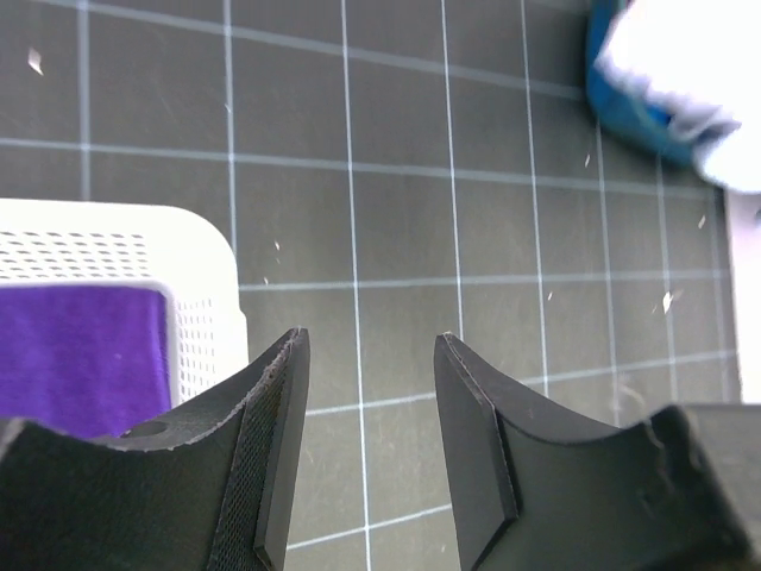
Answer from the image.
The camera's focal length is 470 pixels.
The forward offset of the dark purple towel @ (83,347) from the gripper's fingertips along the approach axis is 3.5 inches.
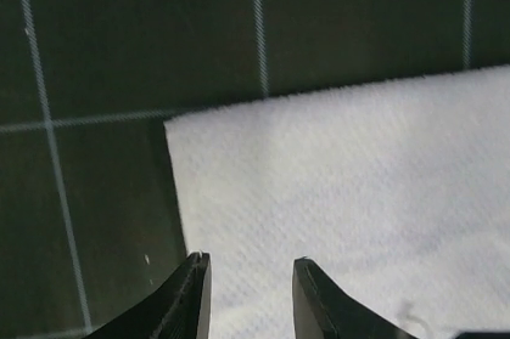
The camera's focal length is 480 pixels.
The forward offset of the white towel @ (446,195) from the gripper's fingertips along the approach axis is 3.7 inches.
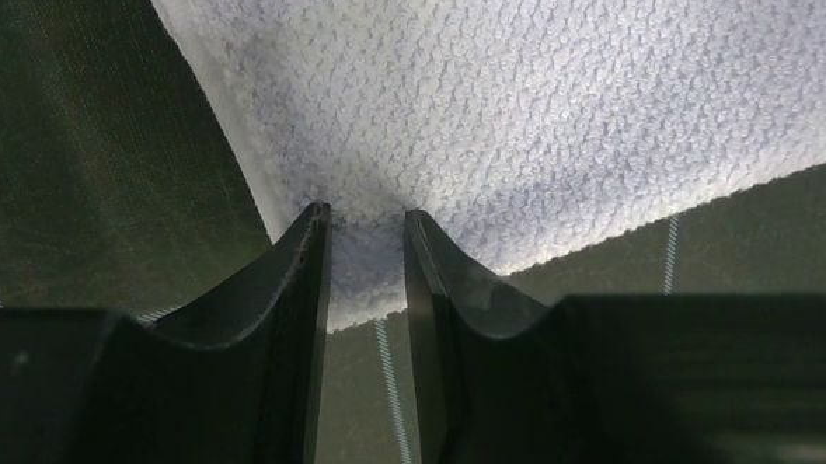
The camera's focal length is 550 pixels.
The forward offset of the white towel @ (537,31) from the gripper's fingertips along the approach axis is 1.2 inches.
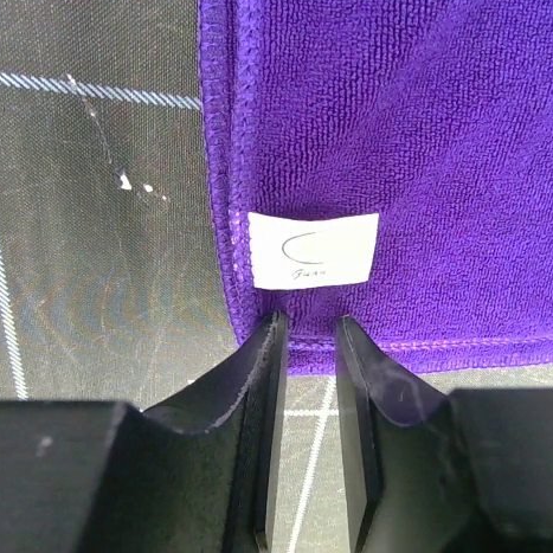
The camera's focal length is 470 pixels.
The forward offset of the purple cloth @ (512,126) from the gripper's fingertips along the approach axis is 1.2 inches.
